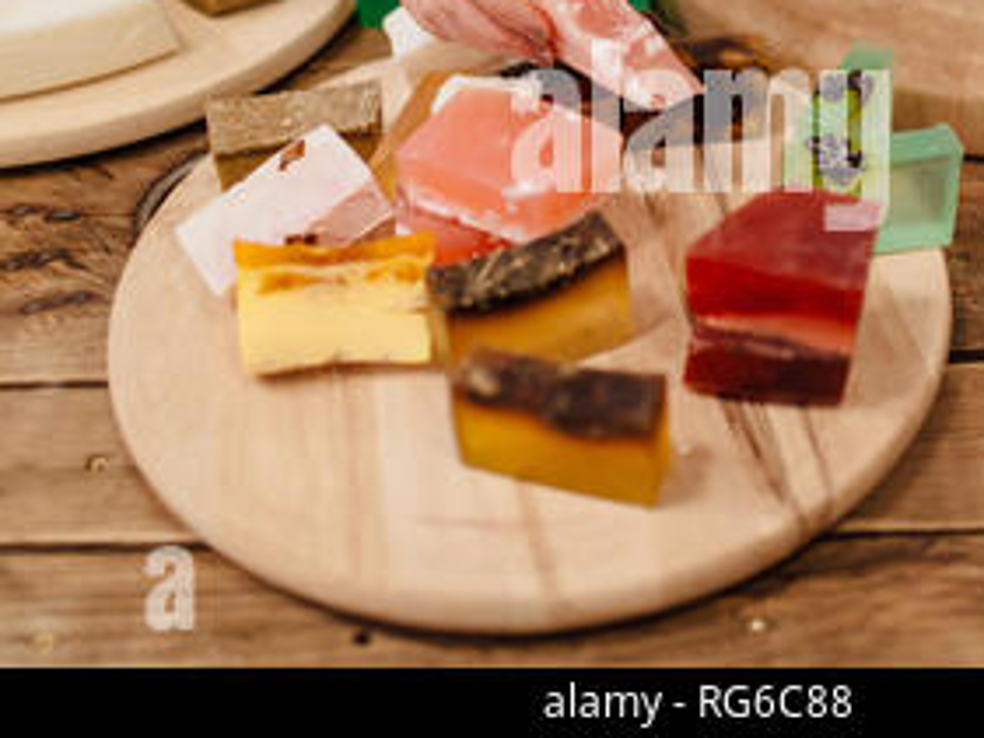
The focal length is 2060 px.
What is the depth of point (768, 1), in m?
1.062
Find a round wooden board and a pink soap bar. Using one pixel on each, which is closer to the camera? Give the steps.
Round wooden board: pixel (488, 533), depth ≈ 80.6 cm
Pink soap bar: pixel (506, 159), depth ≈ 89.1 cm
Comparison: 80.6 < 89.1
Answer: round wooden board
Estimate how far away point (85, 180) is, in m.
0.993
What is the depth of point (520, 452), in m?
0.811
